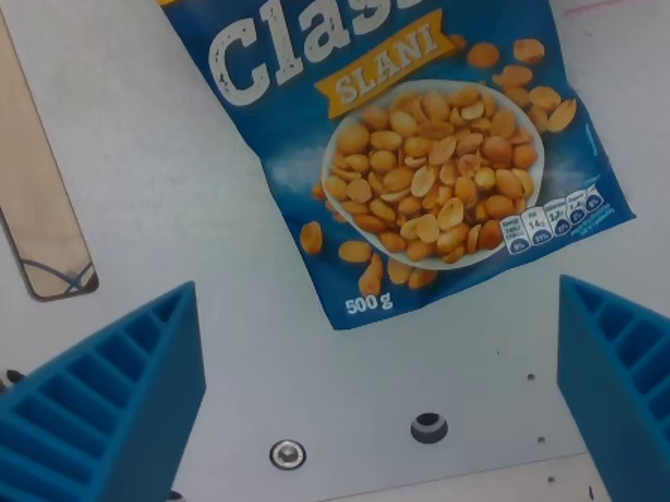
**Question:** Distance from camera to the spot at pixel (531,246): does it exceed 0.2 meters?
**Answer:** yep

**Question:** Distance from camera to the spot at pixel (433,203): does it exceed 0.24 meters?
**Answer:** yep

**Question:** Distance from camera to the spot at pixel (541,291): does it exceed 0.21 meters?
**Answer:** yep

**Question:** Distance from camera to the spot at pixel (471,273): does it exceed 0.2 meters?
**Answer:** yep

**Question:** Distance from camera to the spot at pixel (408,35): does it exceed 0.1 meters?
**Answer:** yep

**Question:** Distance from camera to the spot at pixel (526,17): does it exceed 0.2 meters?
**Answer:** yep

